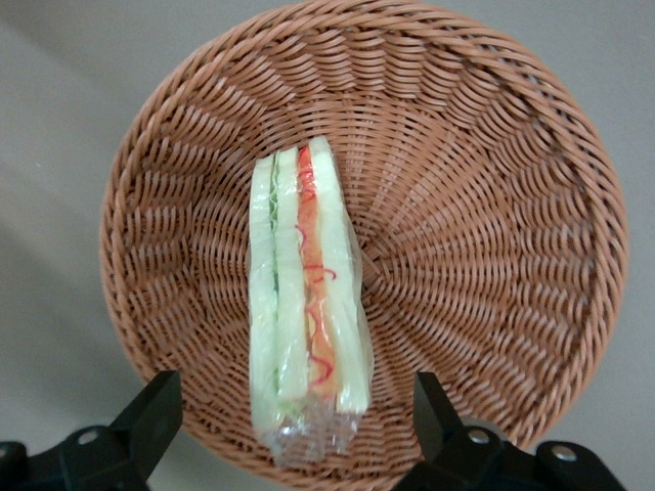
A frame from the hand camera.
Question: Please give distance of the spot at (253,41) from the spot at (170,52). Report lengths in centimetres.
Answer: 8.7

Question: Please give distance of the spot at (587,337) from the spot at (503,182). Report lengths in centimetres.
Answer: 10.0

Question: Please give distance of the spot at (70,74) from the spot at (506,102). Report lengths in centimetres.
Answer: 27.1

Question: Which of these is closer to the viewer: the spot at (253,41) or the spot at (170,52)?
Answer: spot at (253,41)

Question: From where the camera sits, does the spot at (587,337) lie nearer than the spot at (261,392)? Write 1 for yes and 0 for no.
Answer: 0

